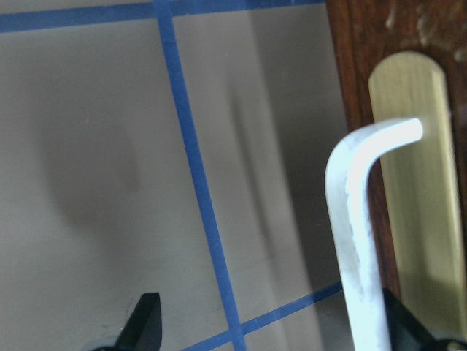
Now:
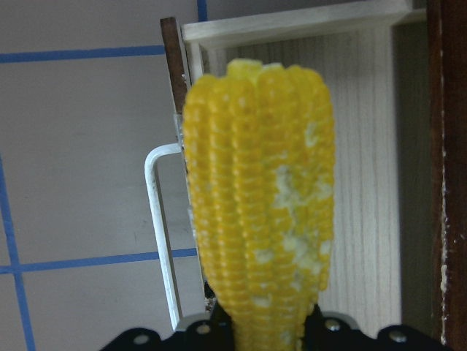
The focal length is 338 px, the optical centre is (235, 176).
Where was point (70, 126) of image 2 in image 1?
out of view
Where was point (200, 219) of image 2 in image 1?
moved
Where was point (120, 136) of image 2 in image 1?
[29, 185]
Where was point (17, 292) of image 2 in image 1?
out of view
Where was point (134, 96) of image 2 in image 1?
[47, 107]
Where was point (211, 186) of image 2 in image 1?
moved
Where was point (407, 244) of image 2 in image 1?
out of view
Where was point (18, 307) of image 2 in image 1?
out of view
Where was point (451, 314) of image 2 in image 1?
out of view
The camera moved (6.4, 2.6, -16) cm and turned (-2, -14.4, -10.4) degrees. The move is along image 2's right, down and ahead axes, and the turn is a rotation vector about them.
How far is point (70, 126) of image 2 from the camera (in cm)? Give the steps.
In image 1: out of view, so can't triangulate
Estimated depth ≈ 38.1 cm
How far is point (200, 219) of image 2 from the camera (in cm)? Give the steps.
In image 1: it moved, so can't triangulate
Estimated depth ≈ 11.3 cm
